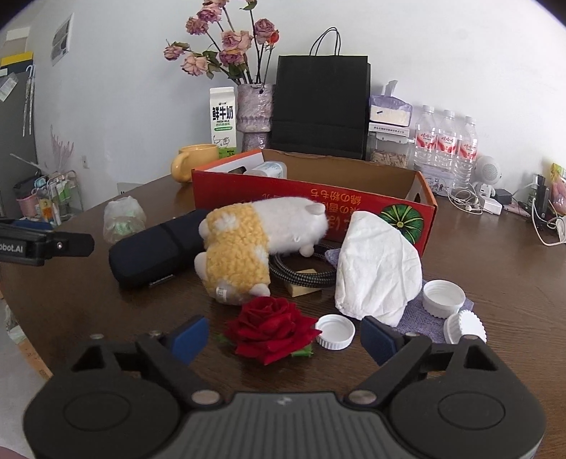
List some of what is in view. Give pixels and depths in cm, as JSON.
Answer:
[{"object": "red box", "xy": [340, 223], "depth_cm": 31.4}, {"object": "red rose", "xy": [272, 329], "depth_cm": 15.3}]

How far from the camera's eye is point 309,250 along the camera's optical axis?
252 millimetres

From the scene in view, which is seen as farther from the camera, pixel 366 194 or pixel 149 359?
pixel 366 194

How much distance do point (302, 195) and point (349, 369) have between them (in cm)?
20.8

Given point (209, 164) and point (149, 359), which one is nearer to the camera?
point (149, 359)

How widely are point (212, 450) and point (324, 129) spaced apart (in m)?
0.706

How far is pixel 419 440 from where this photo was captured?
3.4cm

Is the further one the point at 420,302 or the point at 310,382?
the point at 420,302

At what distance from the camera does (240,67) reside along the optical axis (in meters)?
0.659

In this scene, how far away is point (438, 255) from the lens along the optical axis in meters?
0.309

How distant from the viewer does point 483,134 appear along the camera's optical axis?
0.570m

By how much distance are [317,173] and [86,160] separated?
5.143 feet

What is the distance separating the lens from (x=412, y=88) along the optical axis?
0.613m

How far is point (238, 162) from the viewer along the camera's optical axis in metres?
0.478

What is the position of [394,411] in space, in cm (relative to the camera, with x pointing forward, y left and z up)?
(4.4, -2.5, -3.9)

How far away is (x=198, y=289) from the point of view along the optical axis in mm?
236

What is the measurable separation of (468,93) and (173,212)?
2.622ft

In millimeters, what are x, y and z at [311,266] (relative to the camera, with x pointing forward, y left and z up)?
(281, -30, -40)
